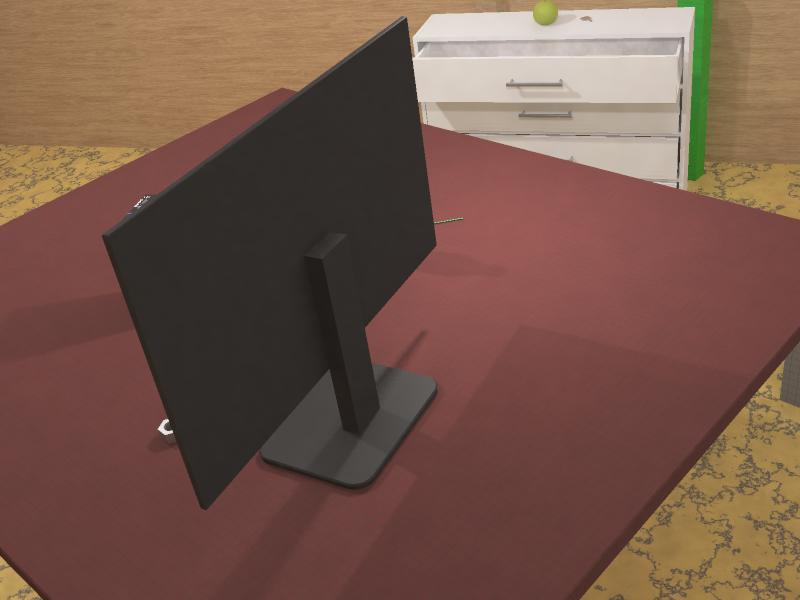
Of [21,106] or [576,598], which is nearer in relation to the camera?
[576,598]

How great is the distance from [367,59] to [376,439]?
18.64 inches

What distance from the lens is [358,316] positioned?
116.1 cm

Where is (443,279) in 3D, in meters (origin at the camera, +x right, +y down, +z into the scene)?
(0.070, -0.033, 1.507)

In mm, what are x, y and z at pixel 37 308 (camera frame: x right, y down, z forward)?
(-617, 14, 1601)

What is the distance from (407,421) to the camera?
122.5 centimetres

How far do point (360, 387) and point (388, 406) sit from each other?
0.243ft

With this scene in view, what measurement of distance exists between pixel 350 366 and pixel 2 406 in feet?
1.884

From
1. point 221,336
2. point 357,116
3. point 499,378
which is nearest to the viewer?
point 221,336

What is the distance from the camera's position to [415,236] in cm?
131.7

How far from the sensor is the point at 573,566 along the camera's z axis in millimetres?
1014

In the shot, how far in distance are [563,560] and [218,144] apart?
1.348m

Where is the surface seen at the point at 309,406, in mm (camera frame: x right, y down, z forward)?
(-123, 145, 1277)

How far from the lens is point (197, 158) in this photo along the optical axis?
6.631 feet

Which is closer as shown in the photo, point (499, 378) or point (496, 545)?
point (496, 545)

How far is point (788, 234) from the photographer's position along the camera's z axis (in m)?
1.481

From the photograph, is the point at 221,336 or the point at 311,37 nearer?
the point at 221,336

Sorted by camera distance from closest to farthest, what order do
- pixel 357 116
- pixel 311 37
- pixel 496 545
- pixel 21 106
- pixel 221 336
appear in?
pixel 221 336
pixel 496 545
pixel 357 116
pixel 311 37
pixel 21 106

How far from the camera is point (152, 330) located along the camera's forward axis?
879 mm

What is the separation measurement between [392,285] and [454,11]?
2479mm

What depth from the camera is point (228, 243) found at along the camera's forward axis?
955 mm

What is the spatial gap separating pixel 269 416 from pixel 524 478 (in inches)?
12.37

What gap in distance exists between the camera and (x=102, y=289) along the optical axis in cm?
162.4
